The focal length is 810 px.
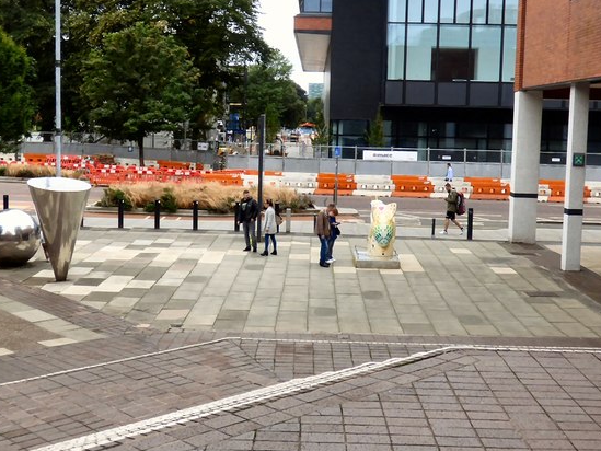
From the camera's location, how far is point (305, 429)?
8589 millimetres

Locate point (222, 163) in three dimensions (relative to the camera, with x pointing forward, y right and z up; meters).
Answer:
(53.12, -5.14, 4.09)

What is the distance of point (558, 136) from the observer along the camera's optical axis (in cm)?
5457

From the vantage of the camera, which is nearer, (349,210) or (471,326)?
(471,326)

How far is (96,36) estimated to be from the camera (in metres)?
56.0

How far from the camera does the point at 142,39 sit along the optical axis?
1937 inches

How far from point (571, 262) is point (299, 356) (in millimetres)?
9905

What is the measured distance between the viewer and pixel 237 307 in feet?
48.3

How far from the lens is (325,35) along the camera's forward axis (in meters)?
55.6

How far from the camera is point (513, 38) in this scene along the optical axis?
4914 cm

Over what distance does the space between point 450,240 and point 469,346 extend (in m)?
11.6

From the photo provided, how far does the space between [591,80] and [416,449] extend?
43.1 feet

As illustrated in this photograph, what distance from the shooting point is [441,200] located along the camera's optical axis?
3918cm

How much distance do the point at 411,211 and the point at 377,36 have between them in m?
21.8

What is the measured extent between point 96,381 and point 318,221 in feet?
31.5

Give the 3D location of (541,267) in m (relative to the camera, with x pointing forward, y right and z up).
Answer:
(19.61, 5.80, -1.01)

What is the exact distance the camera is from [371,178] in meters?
43.7

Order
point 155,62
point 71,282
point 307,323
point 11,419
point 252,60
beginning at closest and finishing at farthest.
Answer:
point 11,419, point 307,323, point 71,282, point 155,62, point 252,60

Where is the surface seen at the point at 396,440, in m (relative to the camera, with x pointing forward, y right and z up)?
(8.33, 0.98, -2.19)

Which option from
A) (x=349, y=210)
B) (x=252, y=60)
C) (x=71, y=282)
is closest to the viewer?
(x=71, y=282)

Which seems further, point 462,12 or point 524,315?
point 462,12

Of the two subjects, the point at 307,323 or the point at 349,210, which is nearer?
the point at 307,323

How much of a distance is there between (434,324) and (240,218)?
363 inches
